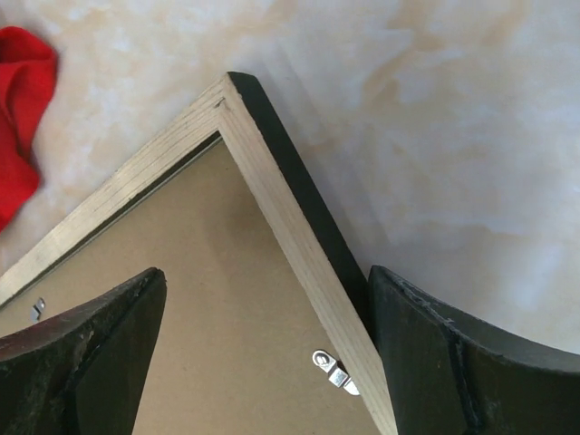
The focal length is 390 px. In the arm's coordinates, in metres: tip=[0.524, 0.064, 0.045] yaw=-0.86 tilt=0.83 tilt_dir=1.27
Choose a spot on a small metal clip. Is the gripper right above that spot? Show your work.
Small metal clip: at (37, 308)
Spot straight below the gripper: (286, 262)
Gap right in the image ≈ -0.192 m
Gap up in the image ≈ -0.063 m
Image right, in the arm's axes = (cos(yaw), sin(yaw)) = (cos(-0.86), sin(-0.86)) = (0.652, -0.758)
Image up, in the arm's axes = (-sin(yaw), cos(yaw)) = (0.758, 0.652)
Move = gap right · image right + gap up · image up = -0.192 · (0.652, -0.758) + (-0.063) · (0.758, 0.652) = (-0.173, 0.104) m
New position = tip + move = (0.524, 0.064) + (-0.173, 0.104) = (0.351, 0.168) m
Distance to move = √((-0.173)² + 0.104²) = 0.202 m
Lined up (within 0.02 m)? 0.202 ≥ 0.02, so no
